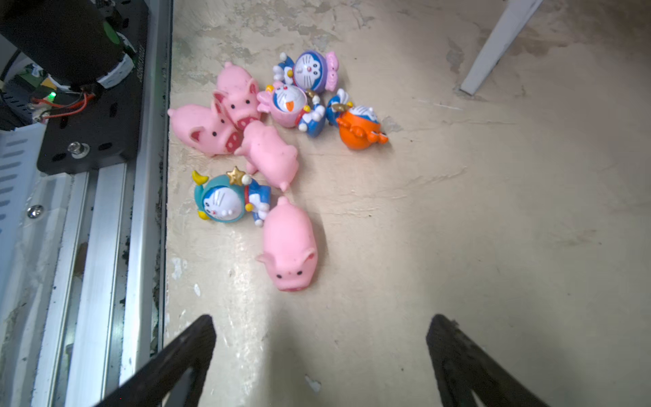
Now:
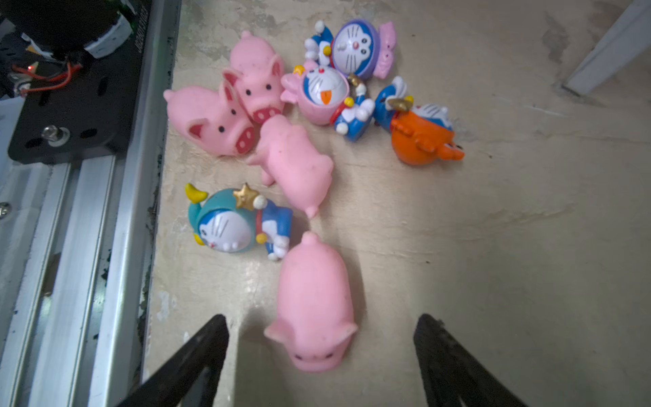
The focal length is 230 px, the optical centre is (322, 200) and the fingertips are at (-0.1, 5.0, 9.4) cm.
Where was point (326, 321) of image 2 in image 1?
[296, 250]
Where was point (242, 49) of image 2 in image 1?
[226, 75]
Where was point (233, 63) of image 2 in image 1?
[220, 86]
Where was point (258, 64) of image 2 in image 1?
[239, 86]
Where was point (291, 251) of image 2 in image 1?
[270, 211]
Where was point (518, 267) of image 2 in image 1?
[431, 212]
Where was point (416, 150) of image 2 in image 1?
[355, 138]
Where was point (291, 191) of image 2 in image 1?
[268, 171]
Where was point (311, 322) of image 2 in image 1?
[285, 251]
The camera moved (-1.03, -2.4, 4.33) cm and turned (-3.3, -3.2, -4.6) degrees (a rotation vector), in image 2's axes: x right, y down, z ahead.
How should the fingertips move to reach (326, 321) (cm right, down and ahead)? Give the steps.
In image 1: (296, 250)
Lens distortion: small
With the camera's turn undone = (296, 250) rotated by (3.3, 3.2, 4.6) degrees = (306, 234)
Disparity in y = 234 - 321 = -87 px
Pixels from centre = 234 - 200 = 34 px
Depth = (focal length × move down - pixels from centre × move ahead) / disparity = (230 × (-2.4) - 34 × 4.33) / (-87) = (-552 - 147.22) / (-87) = -699.22 / (-87) = 8.0 cm
Right of the camera ≈ 0.2 cm
Down from the camera ≈ 4.0 cm
From the fingertips = (right, down, depth) - fingertips = (0.2, 4.0, 8.0) - (-0.1, 5.0, 9.4) = (0.3, -1.0, -1.4) cm
Would closing now pinch that exact spot? maybe
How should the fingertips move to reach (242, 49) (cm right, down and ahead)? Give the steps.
In image 1: (226, 75)
Lens distortion: small
With the camera's turn undone = (226, 75) rotated by (3.3, 3.2, 4.6) degrees = (249, 53)
Disparity in x = 249 - 242 = 7 px, too small to triangulate
Estimated depth ≈ 13.2 cm
Right of the camera ≈ -4.6 cm
Down from the camera ≈ -8.1 cm
From the fingertips = (right, down, depth) - fingertips = (-4.6, -8.1, 13.2) - (-0.1, 5.0, 9.4) = (-4.5, -13.1, 3.8) cm
Would closing now pinch that exact spot? no
